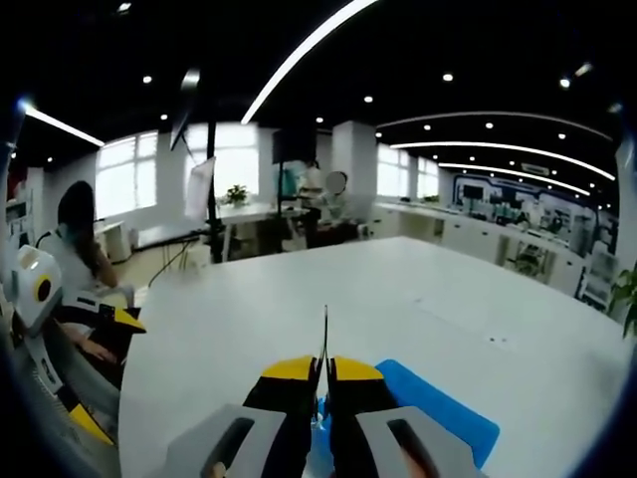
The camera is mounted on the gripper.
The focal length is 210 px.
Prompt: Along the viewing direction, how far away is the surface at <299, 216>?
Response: 232.6cm

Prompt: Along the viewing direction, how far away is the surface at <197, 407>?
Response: 17.3cm

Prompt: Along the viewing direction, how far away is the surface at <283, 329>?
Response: 34.7cm

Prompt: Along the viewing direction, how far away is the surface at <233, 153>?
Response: 379.5cm

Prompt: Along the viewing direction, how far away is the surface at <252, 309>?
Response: 40.2cm

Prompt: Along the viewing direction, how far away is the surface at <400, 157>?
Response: 514.8cm

